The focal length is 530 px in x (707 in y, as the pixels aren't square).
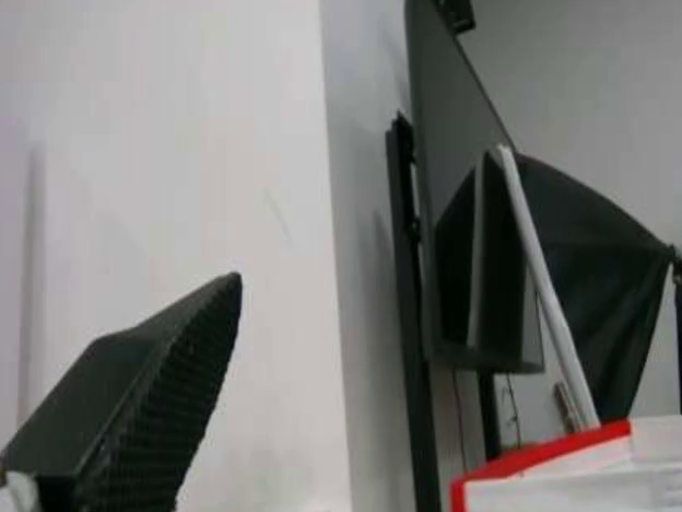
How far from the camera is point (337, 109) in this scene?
1120 millimetres

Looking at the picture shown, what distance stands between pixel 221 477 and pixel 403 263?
481 mm

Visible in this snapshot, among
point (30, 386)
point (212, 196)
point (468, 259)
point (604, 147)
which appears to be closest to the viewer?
point (468, 259)

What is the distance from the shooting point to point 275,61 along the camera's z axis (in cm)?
115.2

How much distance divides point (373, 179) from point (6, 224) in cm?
92.3

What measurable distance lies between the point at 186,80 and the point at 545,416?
7.023ft

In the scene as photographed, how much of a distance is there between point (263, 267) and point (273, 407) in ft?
0.685

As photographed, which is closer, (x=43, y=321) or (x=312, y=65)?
(x=312, y=65)

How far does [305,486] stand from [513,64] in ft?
8.065

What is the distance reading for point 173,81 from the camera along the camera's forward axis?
1.307 m

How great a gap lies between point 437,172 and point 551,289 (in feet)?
1.583

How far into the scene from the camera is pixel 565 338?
48.13 inches

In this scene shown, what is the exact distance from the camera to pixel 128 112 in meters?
1.377

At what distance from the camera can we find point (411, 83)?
949mm

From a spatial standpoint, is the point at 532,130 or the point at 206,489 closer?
the point at 206,489

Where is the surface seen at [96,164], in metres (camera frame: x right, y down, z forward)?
(-0.597, -0.169, 1.414)

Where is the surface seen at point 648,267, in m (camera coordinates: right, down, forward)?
(0.804, 0.023, 1.296)

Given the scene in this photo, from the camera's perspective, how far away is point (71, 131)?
1487 millimetres

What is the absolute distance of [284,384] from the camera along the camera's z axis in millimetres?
1035

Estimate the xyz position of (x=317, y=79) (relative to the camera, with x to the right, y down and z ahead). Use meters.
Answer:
(-0.042, -0.264, 1.090)

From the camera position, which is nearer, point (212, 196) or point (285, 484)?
point (285, 484)

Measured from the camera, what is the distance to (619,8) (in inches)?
103.08

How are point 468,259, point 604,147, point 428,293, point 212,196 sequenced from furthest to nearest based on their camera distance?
point 604,147, point 212,196, point 468,259, point 428,293
